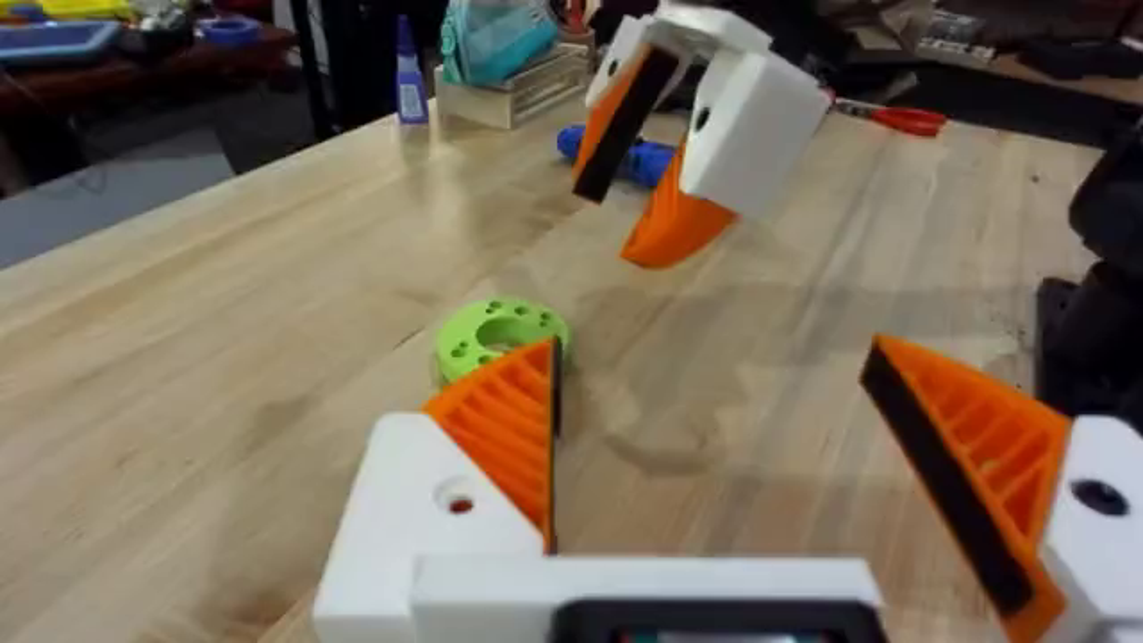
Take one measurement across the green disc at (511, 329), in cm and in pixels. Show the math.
Actual size ≈ 8.7 cm
Endpoints: (435, 348), (562, 318)
Size in pixels = √((562 - 435)² + (348 - 318)²) = 130 px
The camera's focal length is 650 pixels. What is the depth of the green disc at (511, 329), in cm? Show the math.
Depth = focal length · actual size / size in pixels = 650 · 8.7 / 130 = 43.5 cm
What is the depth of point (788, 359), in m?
0.45
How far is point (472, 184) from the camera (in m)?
0.65
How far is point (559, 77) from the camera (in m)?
0.85
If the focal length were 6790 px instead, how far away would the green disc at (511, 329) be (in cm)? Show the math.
Depth = focal length · actual size / size in pixels = 6790 · 8.7 / 130 = 454.4 cm
